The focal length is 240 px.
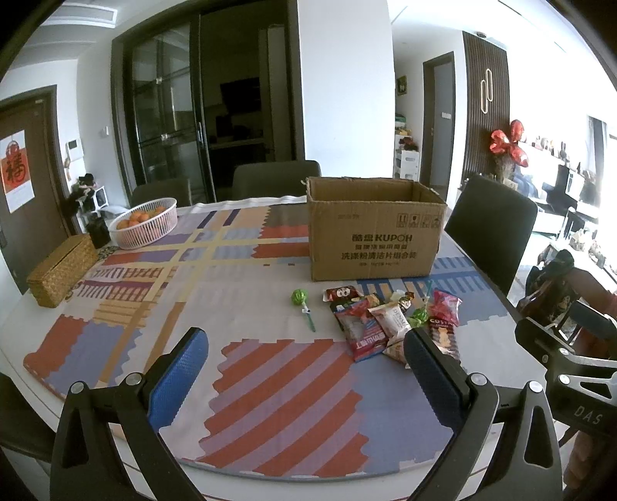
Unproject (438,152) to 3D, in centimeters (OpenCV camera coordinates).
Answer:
(202.8, -167.7, 294.4)

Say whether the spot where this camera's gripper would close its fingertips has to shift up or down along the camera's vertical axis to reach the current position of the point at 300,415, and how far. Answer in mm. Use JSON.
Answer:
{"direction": "down", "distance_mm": 136}

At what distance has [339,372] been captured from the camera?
10.65 inches

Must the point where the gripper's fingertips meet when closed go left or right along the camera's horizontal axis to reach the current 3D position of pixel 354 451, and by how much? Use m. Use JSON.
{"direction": "right", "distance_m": 0.051}

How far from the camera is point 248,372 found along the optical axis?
0.274 metres

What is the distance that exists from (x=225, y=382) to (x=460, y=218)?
971 mm

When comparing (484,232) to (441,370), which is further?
(484,232)

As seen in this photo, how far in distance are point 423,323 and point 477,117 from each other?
268.4 centimetres

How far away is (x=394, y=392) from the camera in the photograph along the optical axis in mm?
238

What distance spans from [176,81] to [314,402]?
6.674 ft

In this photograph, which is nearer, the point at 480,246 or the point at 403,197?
the point at 403,197

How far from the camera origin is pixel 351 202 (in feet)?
1.089

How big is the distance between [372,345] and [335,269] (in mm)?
153

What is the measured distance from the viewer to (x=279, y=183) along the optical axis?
91.0 cm

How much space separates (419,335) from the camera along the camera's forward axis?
94mm

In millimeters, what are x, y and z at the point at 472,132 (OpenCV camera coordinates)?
(1789, -1391, 1782)

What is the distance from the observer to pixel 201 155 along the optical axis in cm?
152.0

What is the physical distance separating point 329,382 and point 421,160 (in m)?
3.750

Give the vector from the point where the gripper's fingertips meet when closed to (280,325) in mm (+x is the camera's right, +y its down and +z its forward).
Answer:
(-36, 59, 210)

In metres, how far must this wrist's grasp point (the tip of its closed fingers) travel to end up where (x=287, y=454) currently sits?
0.173

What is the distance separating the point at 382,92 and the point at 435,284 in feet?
4.516

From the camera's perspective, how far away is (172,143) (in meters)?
1.477

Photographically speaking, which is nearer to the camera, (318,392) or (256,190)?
(318,392)

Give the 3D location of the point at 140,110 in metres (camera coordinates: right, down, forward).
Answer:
(-1.348, -1.237, 1.281)

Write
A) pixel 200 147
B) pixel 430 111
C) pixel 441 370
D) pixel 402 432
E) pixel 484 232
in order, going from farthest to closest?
pixel 430 111, pixel 200 147, pixel 484 232, pixel 402 432, pixel 441 370

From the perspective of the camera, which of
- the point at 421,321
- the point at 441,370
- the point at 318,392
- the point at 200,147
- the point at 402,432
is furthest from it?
the point at 200,147

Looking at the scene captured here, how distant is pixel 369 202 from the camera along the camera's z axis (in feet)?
1.085
